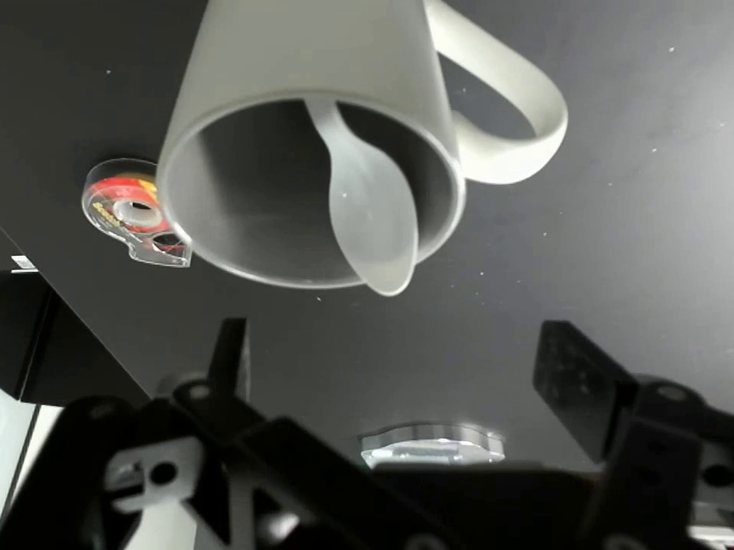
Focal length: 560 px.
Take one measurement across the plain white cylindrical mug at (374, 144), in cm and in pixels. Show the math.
True size ≈ 11.7 cm
Opposite edges: (164, 144), (560, 144)
Apparent size = 560 - 164 = 396 px
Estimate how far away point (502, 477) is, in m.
0.10
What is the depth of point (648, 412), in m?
0.11
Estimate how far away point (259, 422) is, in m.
0.10
